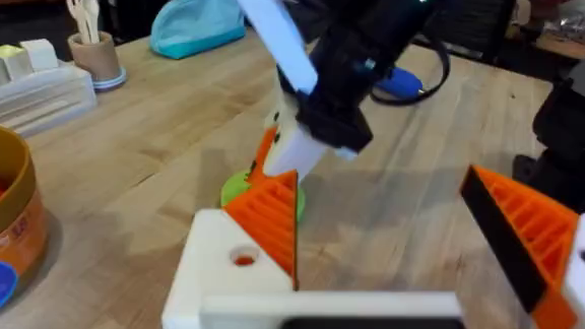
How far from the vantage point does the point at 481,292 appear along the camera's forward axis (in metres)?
0.347

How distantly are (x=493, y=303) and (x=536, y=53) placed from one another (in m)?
1.551

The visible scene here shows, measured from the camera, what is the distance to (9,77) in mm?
440

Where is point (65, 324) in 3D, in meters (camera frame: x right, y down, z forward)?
(-0.170, 0.120, 0.276)

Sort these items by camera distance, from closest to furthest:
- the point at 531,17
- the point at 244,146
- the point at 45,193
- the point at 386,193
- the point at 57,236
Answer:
the point at 57,236, the point at 45,193, the point at 386,193, the point at 244,146, the point at 531,17

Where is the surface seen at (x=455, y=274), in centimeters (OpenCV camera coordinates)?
(15.8, 10.7, 36.0)

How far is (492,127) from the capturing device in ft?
2.010

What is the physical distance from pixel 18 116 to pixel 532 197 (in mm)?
523

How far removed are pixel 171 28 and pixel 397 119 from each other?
42.2 centimetres

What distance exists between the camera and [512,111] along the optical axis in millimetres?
672

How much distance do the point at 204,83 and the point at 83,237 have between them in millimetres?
340

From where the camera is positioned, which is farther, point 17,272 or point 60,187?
point 60,187

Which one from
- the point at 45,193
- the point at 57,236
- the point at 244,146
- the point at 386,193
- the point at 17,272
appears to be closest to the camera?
the point at 17,272

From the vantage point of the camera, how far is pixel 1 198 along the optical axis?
0.775 feet

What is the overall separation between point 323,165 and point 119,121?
0.279 meters

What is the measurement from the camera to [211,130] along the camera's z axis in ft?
1.654

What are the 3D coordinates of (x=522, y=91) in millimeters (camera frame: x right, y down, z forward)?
(463, -146, 747)

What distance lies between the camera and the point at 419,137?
558 mm

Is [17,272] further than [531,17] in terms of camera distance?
No

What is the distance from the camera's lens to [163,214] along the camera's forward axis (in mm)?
374

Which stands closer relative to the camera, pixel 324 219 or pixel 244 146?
pixel 324 219

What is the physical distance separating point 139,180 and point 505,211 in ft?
1.206

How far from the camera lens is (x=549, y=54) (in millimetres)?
1519
